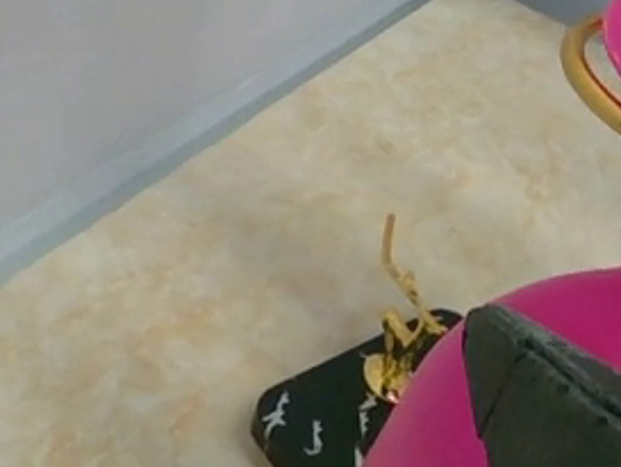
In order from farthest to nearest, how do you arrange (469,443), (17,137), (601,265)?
(601,265)
(17,137)
(469,443)

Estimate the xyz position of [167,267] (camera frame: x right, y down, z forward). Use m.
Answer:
(-0.082, 0.019, 0.499)

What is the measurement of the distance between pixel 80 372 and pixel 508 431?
33.8 centimetres

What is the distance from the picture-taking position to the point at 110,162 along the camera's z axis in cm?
54.1

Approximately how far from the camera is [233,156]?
0.582m

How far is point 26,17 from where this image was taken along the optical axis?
16.35 inches

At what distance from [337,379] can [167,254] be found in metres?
0.127

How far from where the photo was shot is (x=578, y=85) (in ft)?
0.550

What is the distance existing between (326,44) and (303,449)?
37.7cm

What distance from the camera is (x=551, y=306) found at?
220 millimetres

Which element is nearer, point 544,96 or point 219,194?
point 219,194

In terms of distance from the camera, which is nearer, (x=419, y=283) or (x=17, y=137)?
(x=17, y=137)

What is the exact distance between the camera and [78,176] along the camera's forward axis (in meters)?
0.523

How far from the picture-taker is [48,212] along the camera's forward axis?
50.5 centimetres

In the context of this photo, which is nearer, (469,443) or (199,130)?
(469,443)

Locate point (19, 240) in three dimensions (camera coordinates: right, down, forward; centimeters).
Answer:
(-16.4, 0.4, 48.7)

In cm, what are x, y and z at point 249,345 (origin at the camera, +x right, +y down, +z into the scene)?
(-3.3, 5.9, 47.5)

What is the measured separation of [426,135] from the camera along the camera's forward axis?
643mm

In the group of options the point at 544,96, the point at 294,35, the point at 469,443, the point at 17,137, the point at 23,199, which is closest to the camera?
the point at 469,443

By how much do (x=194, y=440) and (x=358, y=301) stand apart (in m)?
0.136

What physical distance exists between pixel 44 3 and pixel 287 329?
0.698 feet

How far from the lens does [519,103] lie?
0.702m

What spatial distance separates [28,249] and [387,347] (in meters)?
0.205
